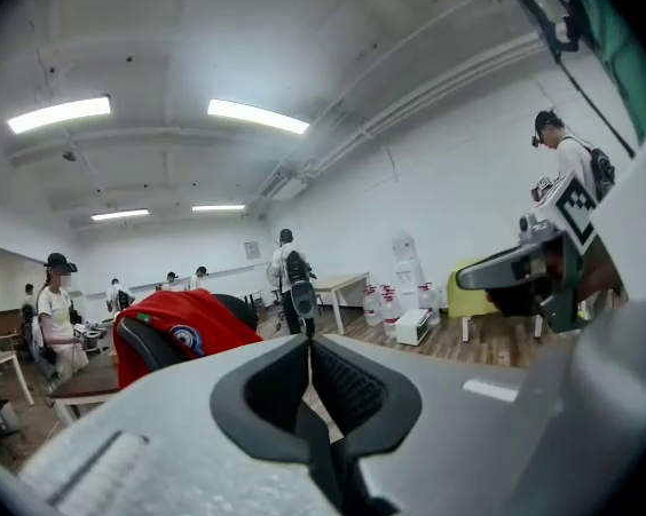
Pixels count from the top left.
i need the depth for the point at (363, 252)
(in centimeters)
~323.0 cm
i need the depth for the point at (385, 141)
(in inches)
~98.3 in
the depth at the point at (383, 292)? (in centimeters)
~275.6 cm
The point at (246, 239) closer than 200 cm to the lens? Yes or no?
No
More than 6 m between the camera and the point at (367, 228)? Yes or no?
No
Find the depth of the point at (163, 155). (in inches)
~81.0 in
